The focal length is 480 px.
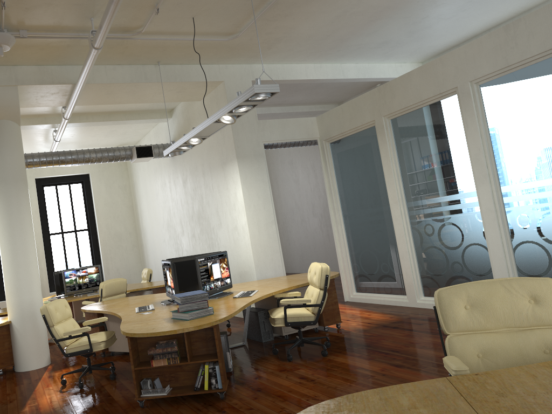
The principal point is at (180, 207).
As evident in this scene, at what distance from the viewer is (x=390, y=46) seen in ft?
28.5

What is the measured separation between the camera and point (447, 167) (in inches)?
257

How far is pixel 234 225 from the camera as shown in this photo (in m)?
8.52

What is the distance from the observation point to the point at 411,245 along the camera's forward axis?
284 inches

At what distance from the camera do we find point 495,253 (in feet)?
19.5

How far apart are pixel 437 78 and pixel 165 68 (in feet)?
13.2

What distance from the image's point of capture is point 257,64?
8554mm

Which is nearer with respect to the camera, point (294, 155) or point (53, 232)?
point (294, 155)

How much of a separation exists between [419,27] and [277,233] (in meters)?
4.16

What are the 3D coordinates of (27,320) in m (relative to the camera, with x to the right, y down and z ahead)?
(-2.22, 1.65, 6.95)

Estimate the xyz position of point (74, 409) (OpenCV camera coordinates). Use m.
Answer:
(-1.06, 2.03, 4.80)

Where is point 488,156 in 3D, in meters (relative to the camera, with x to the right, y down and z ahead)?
(3.82, -0.63, 5.92)

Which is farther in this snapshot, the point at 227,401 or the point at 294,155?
the point at 294,155

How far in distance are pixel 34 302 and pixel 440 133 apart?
623 centimetres

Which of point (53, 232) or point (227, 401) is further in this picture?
point (53, 232)

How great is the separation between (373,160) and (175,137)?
4448 millimetres

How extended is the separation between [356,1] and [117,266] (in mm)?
9849

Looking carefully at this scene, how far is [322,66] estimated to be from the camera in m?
9.05

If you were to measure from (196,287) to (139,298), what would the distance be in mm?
1112

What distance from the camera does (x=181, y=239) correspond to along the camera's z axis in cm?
1107

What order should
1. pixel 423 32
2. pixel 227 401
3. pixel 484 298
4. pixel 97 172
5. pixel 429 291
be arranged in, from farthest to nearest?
pixel 97 172 > pixel 423 32 > pixel 429 291 > pixel 227 401 > pixel 484 298

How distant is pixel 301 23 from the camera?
7108mm

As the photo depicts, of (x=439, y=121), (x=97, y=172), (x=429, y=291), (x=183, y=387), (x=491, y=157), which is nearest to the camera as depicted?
(x=183, y=387)
